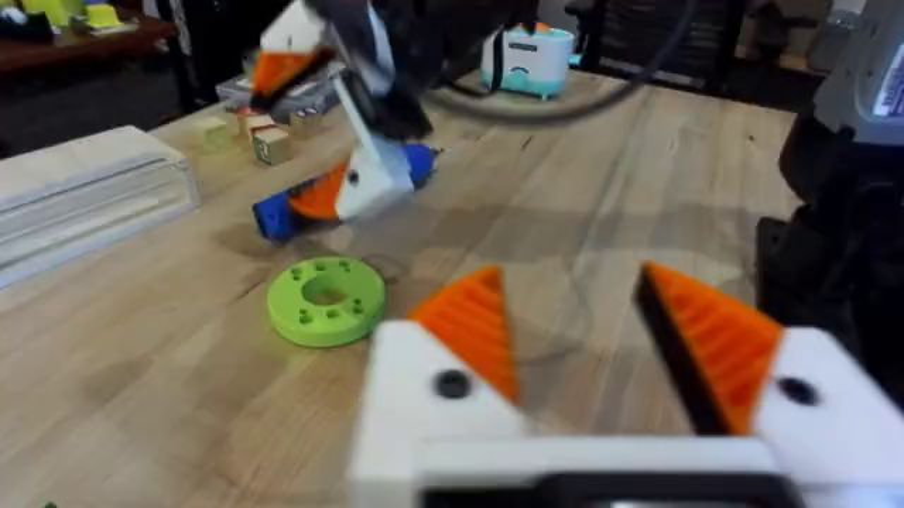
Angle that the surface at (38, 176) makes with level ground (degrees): 1°
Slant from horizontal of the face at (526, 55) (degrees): 87°
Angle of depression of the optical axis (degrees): 37°
